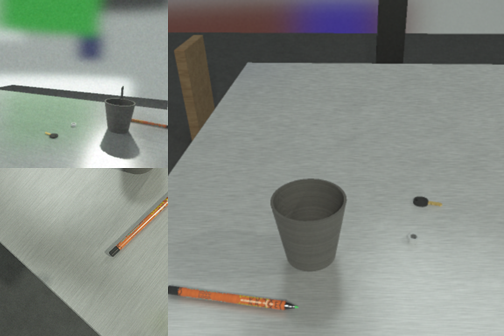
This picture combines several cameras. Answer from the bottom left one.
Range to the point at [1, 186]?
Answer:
From the viewpoint of this photo, the point at [1, 186] is 43.8 cm away.
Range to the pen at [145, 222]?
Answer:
From the viewpoint of this photo, the pen at [145, 222] is 34.2 cm away.
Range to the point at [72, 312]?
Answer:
From the viewpoint of this photo, the point at [72, 312] is 120.8 cm away.
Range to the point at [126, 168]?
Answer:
From the viewpoint of this photo, the point at [126, 168] is 36.8 cm away.
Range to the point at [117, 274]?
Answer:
From the viewpoint of this photo, the point at [117, 274] is 34.3 cm away.
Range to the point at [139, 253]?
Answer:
From the viewpoint of this photo, the point at [139, 253] is 34.2 cm away.
